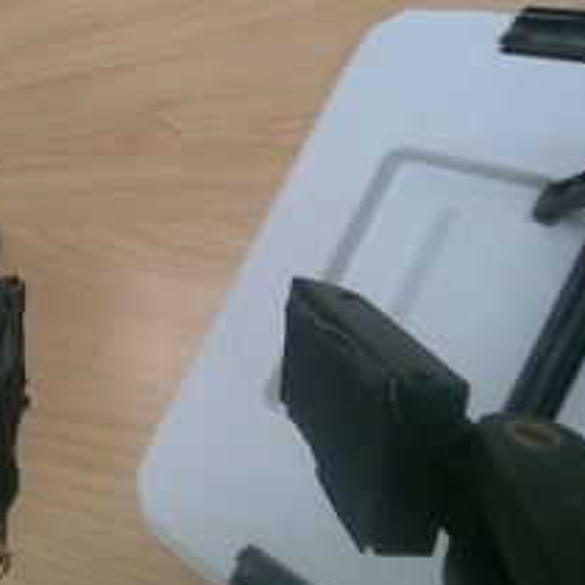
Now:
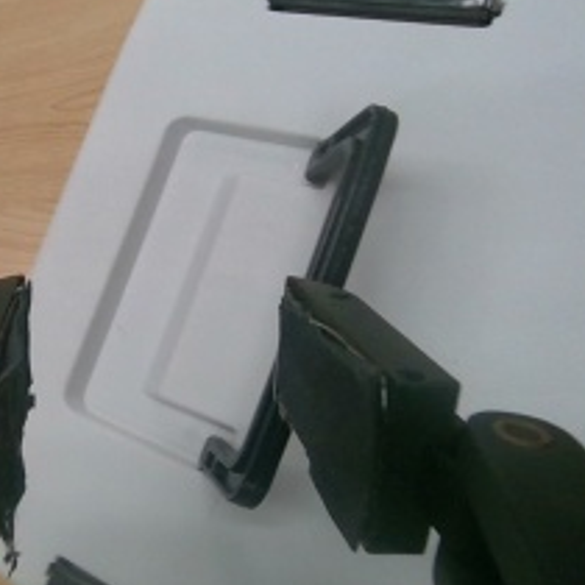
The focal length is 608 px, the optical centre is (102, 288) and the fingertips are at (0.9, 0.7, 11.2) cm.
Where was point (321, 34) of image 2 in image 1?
[559, 79]
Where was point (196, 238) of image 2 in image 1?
[410, 263]
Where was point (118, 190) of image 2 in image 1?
[329, 212]
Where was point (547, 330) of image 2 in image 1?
out of view
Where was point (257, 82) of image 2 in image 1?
[485, 120]
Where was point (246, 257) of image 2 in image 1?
[465, 286]
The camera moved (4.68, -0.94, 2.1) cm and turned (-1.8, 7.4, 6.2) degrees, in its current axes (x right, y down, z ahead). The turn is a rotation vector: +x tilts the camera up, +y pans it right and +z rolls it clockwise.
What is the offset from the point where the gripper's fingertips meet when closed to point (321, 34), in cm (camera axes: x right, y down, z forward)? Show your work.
Match in image 1: (559, 79)
Lens distortion: small
With the camera's turn undone = (559, 79) rotated by (1.8, -7.4, -6.2) degrees = (427, 34)
Shift in x = 427 − 321 = 106 px
Pixels from centre = 427 − 102 = 325 px
Depth = (focal length × move right − pixels from centre × move ahead) ÷ shift = (608 × 4.68 − 325 × 2.1) ÷ 106 = (2845.44 − 682.5) ÷ 106 = 2162.94 ÷ 106 = 20.4 cm
Right of the camera = (x − centre x) × depth ÷ focal length = (321 − 102) × 20.4 ÷ 608 = 7.3 cm
Down from the camera = (y − centre y) × depth ÷ focal length = (34 − 288) × 20.4 ÷ 608 = -8.5 cm
Offset = (right, down, depth) − fingertips = (7.3, -8.5, 20.4) − (0.9, 0.7, 11.2) = (6.4, -9.2, 9.2) cm
Would closing now pinch that exact spot? no
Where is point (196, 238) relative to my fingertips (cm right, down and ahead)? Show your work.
Match in image 1: (410, 263)
Lens distortion: small
With the camera's turn undone = (410, 263) rotated by (1.8, -7.4, -6.2) degrees = (312, 218)
Shift in x = 312 − 196 = 116 px
Pixels from centre = 312 − 102 = 210 px
Depth = (focal length × move right − pixels from centre × move ahead) ÷ shift = (608 × 4.68 − 210 × 2.1) ÷ 116 = (2845.44 − 441) ÷ 116 = 2404.44 ÷ 116 = 20.7 cm
Right of the camera = (x − centre x) × depth ÷ focal length = (196 − 102) × 20.7 ÷ 608 = 3.2 cm
Down from the camera = (y − centre y) × depth ÷ focal length = (238 − 288) × 20.7 ÷ 608 = -1.7 cm
Offset = (right, down, depth) − fingertips = (3.2, -1.7, 20.7) − (0.9, 0.7, 11.2) = (2.3, -2.4, 9.5) cm
Would closing now pinch that exact spot? no
